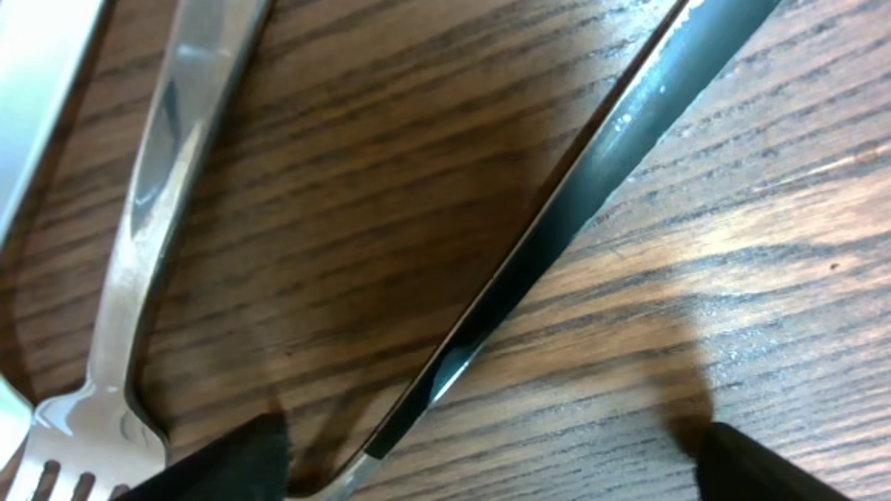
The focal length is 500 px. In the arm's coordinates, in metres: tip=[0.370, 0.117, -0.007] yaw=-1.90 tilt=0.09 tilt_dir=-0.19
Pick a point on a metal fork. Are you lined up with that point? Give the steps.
Metal fork: at (94, 435)
Going straight down, the gripper lands at: (489, 432)
Gap right in the image ≈ -0.077 m
Gap up in the image ≈ -0.001 m
Image right, in the arm's axes = (cos(yaw), sin(yaw)) = (cos(-1.90), sin(-1.90)) = (-0.323, -0.946)
Image up, in the arm's axes = (-sin(yaw), cos(yaw)) = (0.946, -0.323)
Move = gap right × image right + gap up × image up = -0.077 × (-0.323, -0.946) + (-0.001) × (0.946, -0.323) = (0.024, 0.073) m
Target = tip + move = (0.370, 0.117) + (0.024, 0.073) = (0.394, 0.190) m
Length of the move = √(0.024² + 0.073²) = 0.077 m
Lined up (within 0.02 m)? 0.077 ≥ 0.02, so no
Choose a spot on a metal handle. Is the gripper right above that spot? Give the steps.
Metal handle: at (221, 6)
Going straight down, the gripper lands at: (489, 432)
Gap right in the image ≈ -0.039 m
Gap up in the image ≈ 0.074 m
Image right, in the arm's axes = (cos(yaw), sin(yaw)) = (cos(-1.90), sin(-1.90)) = (-0.323, -0.946)
Image up, in the arm's axes = (-sin(yaw), cos(yaw)) = (0.946, -0.323)
Move = gap right × image right + gap up × image up = -0.039 × (-0.323, -0.946) + 0.074 × (0.946, -0.323) = (0.083, 0.013) m
Target = tip + move = (0.370, 0.117) + (0.083, 0.013) = (0.453, 0.130) m
Length of the move = √(0.083² + 0.013²) = 0.084 m
Lined up (within 0.02 m)? 0.084 ≥ 0.02, so no
